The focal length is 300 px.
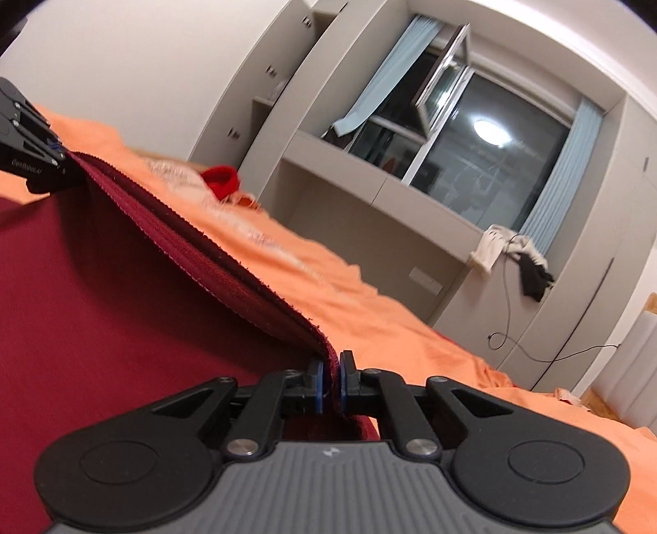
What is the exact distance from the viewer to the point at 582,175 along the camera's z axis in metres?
1.575

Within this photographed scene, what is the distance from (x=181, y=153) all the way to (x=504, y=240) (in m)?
2.174

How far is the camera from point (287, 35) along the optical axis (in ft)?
5.760

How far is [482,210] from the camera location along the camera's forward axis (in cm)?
229.2

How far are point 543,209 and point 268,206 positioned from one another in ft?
6.603

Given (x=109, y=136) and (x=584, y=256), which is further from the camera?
(x=584, y=256)

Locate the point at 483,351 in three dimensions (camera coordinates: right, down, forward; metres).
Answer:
(0.851, 0.389, 1.533)

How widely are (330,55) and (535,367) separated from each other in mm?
2432

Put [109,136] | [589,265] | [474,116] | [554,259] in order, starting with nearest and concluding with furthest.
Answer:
[109,136] → [589,265] → [554,259] → [474,116]

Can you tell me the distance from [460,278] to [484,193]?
0.995 meters

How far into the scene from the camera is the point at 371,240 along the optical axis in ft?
7.581

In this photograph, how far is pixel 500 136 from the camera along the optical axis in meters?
2.137

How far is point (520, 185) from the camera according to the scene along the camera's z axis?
2152 millimetres

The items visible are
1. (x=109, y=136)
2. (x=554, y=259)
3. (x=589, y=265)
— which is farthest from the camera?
(x=554, y=259)

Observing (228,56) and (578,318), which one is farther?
(228,56)

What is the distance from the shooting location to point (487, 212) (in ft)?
7.481

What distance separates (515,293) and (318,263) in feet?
3.683

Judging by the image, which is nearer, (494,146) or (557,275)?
(557,275)

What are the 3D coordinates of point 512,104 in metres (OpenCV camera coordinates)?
(1.600, -1.580, 2.006)

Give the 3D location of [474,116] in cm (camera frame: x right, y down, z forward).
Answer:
(124.6, -146.1, 217.2)

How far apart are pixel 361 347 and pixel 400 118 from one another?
2418 millimetres

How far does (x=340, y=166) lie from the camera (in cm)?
179.3

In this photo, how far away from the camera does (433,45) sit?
1.946m
